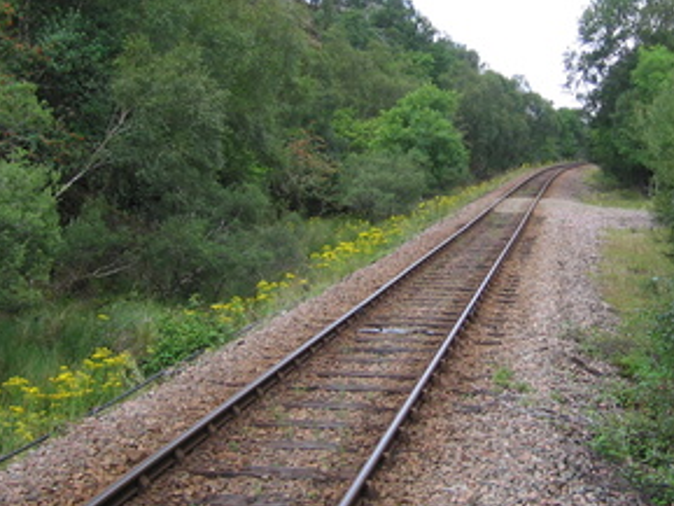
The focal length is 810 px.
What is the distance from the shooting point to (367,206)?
3086cm

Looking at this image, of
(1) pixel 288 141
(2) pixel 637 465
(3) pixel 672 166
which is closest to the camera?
(2) pixel 637 465

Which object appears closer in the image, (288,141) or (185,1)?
(185,1)

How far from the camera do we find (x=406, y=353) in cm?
975

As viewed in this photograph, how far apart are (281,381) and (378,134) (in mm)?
29202

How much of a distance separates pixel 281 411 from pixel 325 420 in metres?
0.50

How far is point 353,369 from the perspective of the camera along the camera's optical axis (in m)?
9.20

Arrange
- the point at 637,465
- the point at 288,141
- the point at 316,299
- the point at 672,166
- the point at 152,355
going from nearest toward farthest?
1. the point at 637,465
2. the point at 152,355
3. the point at 316,299
4. the point at 672,166
5. the point at 288,141

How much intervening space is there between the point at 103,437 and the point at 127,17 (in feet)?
53.5

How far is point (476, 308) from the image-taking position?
476 inches

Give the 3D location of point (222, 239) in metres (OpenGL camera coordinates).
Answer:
(-2.69, 0.38, -20.31)

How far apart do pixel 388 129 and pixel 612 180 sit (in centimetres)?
1940

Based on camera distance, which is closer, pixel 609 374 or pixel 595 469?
pixel 595 469

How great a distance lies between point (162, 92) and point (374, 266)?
6283mm

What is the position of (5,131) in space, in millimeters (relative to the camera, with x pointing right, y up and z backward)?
(-6098, 2314, -15979)

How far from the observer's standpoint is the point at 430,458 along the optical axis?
6.72 m

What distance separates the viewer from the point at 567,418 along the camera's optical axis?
7.46 metres

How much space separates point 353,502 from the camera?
5723 millimetres

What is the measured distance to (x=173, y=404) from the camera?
8.20m

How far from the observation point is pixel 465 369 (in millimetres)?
9116

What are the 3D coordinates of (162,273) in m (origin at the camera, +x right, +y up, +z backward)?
(-3.88, -0.43, -19.25)

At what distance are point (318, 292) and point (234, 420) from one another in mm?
6894

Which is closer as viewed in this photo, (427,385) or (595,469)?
(595,469)
